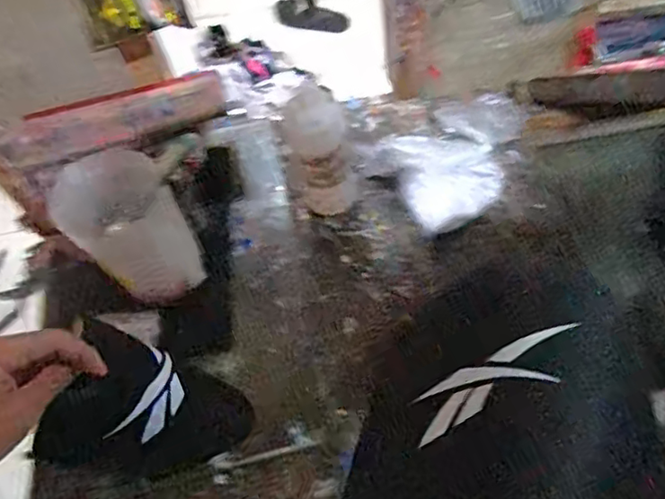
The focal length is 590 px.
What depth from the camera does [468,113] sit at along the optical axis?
0.95 m

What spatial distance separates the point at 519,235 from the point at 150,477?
59.5cm

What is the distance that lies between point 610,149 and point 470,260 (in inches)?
16.79

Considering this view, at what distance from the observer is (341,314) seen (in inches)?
34.43

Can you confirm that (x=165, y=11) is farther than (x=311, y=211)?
No

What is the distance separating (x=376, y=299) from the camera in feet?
2.90

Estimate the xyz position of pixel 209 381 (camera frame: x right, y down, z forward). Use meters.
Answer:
(-0.162, 0.178, 0.835)

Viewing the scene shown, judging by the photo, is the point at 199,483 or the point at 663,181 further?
the point at 663,181

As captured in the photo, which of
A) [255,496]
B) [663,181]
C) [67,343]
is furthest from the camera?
[663,181]

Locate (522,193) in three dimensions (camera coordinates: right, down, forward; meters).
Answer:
(0.302, -0.089, 0.913)

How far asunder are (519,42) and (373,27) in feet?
3.42

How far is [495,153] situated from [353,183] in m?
0.23

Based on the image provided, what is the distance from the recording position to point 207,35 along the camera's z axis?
4.385 feet

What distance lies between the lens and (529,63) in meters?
1.09

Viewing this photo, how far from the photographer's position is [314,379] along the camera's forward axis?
2.706 feet

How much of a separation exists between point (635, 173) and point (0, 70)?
1.06 metres

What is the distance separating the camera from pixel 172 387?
52.0cm

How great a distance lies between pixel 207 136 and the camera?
40.62 inches

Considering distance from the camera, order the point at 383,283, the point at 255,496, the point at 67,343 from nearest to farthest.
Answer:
the point at 67,343 → the point at 255,496 → the point at 383,283

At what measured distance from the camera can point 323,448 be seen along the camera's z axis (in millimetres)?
768

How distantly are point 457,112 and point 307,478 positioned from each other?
0.59m

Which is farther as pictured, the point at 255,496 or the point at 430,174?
the point at 430,174

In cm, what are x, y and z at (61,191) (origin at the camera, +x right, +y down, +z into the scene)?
(-32.1, -7.1, 76.1)
